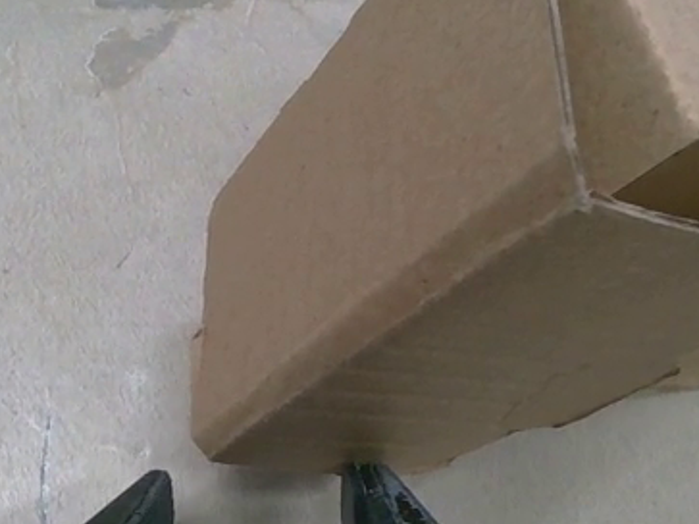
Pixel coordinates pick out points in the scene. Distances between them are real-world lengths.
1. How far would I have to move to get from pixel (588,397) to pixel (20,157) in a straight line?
Best guess: 134mm.
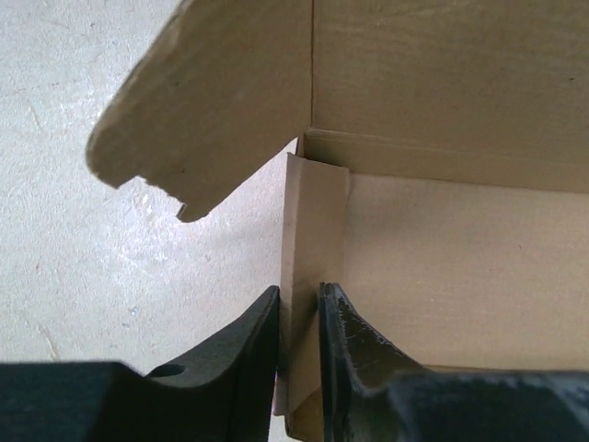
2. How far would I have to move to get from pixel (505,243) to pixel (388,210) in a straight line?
Best guess: 57mm.
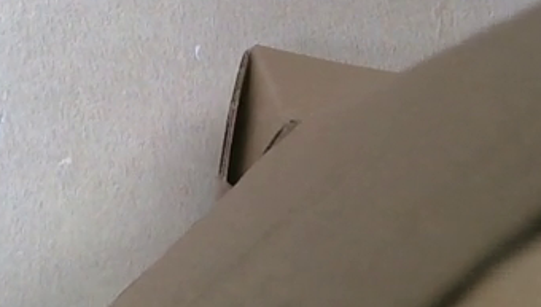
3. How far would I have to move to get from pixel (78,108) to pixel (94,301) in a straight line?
Best guess: 52mm.
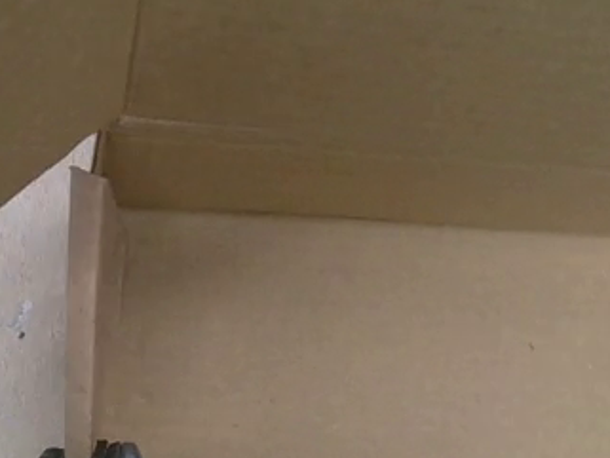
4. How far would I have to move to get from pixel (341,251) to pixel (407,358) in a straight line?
Best guess: 30mm.
